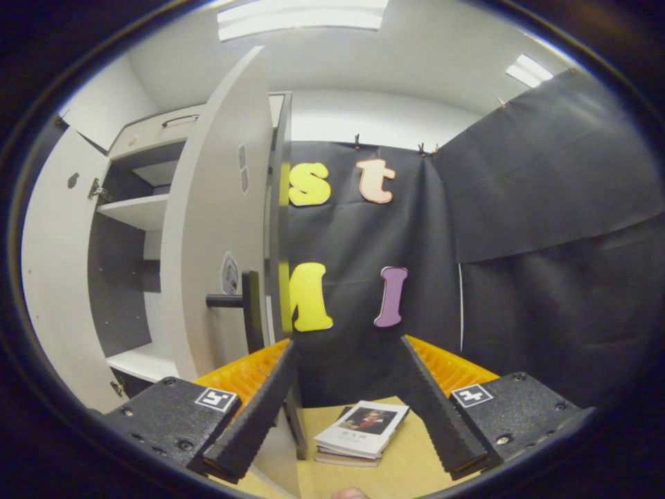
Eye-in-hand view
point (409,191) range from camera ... 94 cm
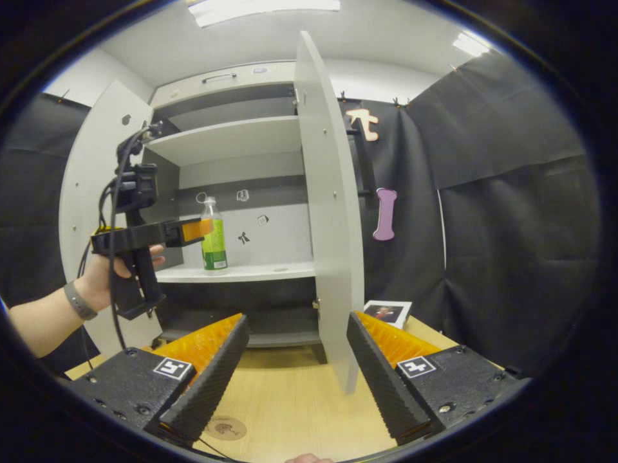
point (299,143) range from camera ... 63 cm
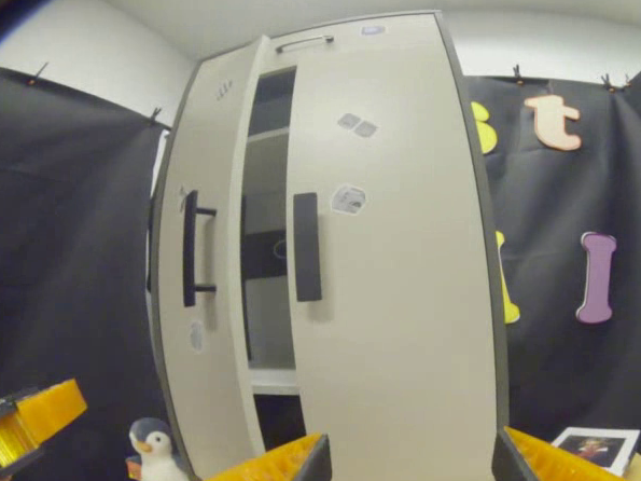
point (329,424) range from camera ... 38 cm
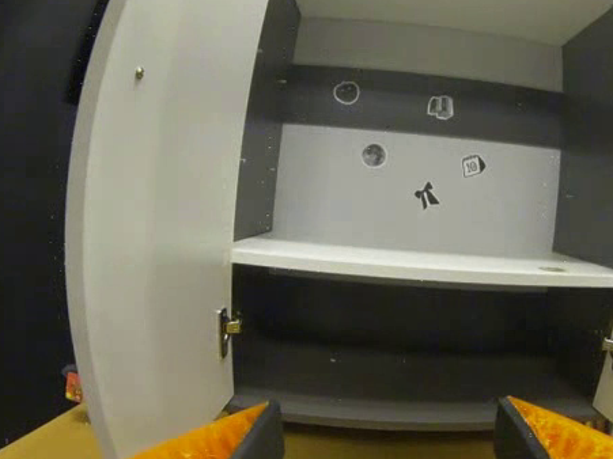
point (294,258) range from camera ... 45 cm
